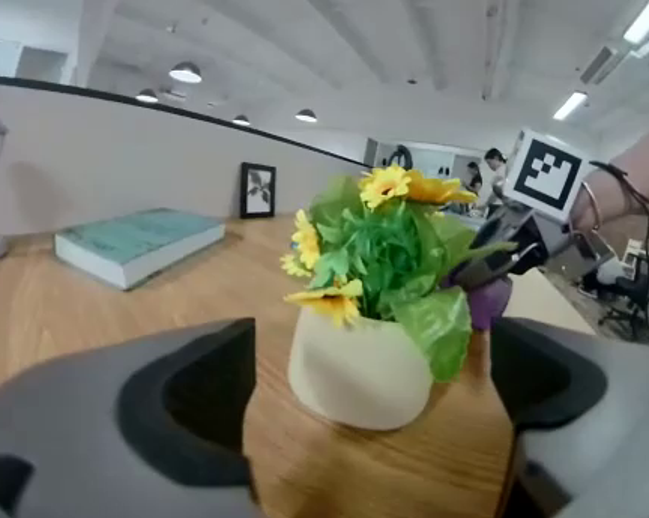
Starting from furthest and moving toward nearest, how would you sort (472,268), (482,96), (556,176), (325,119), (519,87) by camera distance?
(325,119) > (482,96) > (519,87) > (472,268) > (556,176)

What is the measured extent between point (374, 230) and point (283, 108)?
6.983 m

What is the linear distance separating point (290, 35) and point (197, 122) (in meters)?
4.516

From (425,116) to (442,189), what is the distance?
5.876 m

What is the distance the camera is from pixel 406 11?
1864 mm

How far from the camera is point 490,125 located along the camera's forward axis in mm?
3635

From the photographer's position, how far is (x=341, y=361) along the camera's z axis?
0.125 meters

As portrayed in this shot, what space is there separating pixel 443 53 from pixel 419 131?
2142mm

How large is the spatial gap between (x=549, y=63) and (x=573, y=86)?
32.39 inches

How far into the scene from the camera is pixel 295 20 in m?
2.548

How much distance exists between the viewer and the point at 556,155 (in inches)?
4.36

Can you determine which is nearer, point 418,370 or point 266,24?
point 418,370

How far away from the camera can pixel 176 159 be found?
44.0 cm

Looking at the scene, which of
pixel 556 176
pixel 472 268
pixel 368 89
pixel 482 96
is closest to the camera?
pixel 556 176

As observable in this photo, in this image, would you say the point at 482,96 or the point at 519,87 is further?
the point at 482,96

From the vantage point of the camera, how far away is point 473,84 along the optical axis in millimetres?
3130

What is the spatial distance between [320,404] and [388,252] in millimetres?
107

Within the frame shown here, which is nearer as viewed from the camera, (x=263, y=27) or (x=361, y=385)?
(x=361, y=385)

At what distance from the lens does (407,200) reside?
137mm

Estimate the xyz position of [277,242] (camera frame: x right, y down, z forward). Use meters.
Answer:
(-0.097, -0.032, 0.472)

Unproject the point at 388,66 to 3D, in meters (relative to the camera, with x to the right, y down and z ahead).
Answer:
(1.178, -4.031, 3.549)

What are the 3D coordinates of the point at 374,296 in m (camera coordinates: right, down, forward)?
(0.028, 0.022, 0.126)

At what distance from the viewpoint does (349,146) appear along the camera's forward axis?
559.8 centimetres
